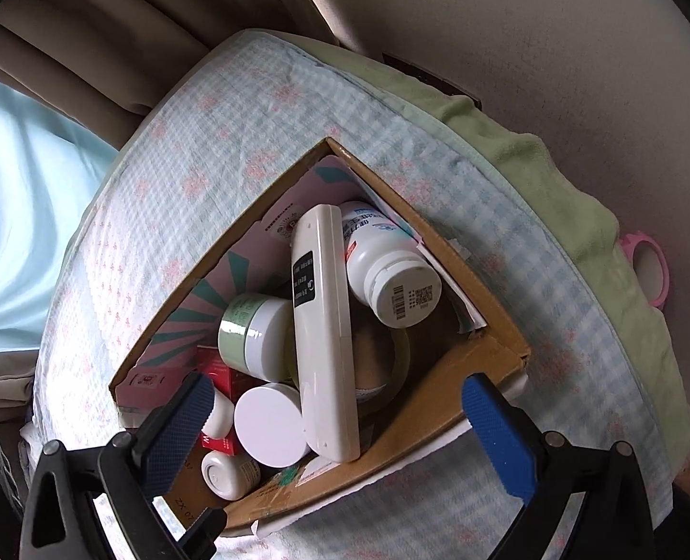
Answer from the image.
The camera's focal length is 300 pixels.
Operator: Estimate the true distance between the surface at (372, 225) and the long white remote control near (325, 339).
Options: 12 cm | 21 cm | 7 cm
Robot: 7 cm
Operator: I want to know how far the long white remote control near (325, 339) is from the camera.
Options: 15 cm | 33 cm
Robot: 15 cm
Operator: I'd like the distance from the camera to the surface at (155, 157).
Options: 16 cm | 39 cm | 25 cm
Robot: 39 cm
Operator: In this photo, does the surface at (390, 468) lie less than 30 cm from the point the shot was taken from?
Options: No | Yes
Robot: Yes
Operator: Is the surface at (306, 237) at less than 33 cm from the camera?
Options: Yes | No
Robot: Yes
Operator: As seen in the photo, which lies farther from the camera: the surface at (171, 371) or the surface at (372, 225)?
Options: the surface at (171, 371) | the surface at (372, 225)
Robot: the surface at (171, 371)
